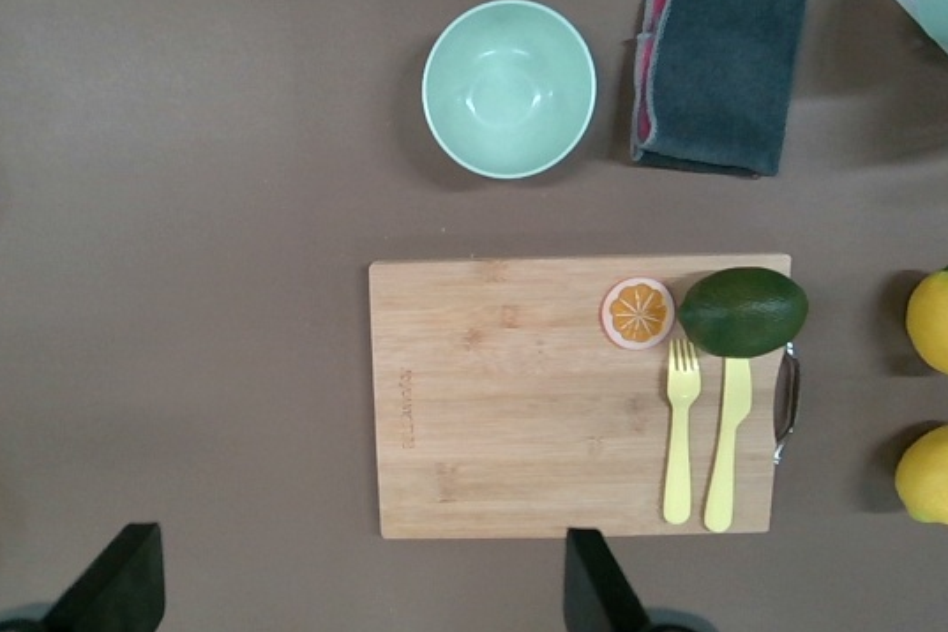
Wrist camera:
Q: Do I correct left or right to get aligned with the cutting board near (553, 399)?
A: right
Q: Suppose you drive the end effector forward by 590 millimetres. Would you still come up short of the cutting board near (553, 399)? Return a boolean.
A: false
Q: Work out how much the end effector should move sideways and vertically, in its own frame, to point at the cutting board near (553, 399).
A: right: 127 millimetres; down: 71 millimetres
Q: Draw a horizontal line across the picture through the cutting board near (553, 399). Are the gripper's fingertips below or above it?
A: below
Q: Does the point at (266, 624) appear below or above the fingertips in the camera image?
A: below
